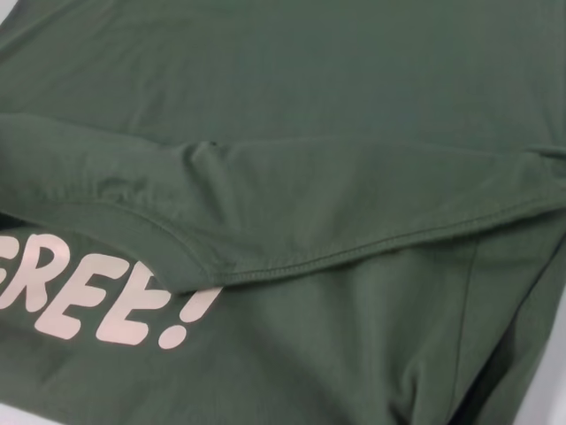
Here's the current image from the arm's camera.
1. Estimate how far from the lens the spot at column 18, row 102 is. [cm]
From the look of it, the spot at column 18, row 102 is 45.1 centimeters from the camera.
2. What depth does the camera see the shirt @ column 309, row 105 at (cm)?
The distance from the camera to the shirt @ column 309, row 105 is 34.9 centimeters.
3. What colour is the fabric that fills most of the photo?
Dark green
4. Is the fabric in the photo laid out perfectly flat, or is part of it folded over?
Partly folded over
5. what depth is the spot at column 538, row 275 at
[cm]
The spot at column 538, row 275 has a depth from the camera of 23.9 centimeters.
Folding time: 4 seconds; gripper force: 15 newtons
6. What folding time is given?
The folding time given is 4 seconds.
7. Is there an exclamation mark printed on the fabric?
Yes, there is
